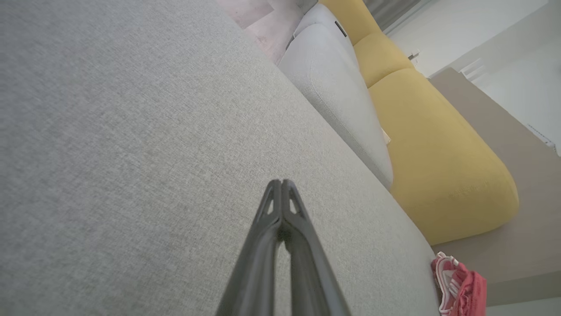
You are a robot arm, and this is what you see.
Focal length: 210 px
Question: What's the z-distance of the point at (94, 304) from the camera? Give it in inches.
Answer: 3.8

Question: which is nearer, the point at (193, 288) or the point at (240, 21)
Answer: point at (193, 288)

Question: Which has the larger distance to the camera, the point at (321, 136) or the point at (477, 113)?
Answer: point at (477, 113)

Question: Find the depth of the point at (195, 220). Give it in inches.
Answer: 5.7

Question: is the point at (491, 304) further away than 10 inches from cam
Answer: Yes

